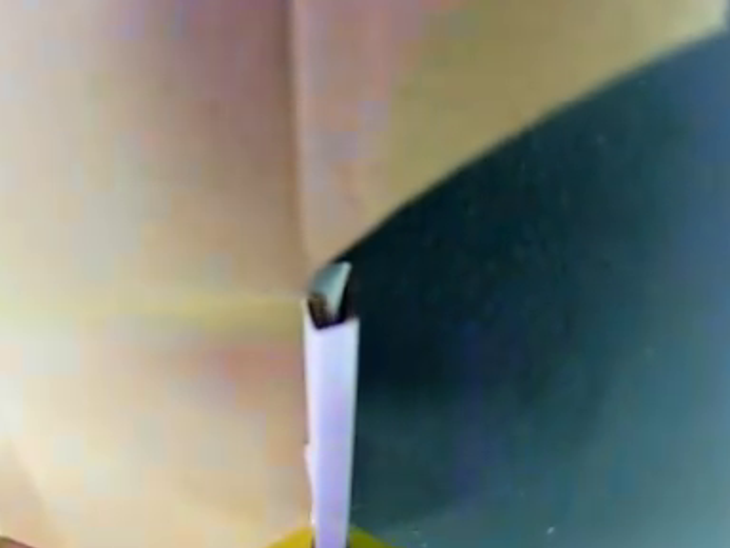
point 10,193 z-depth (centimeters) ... 8.1
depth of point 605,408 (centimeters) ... 9.4
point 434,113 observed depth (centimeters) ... 7.9
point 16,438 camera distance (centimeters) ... 9.7
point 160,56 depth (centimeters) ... 7.5
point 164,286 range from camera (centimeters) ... 8.8
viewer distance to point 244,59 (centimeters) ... 7.6
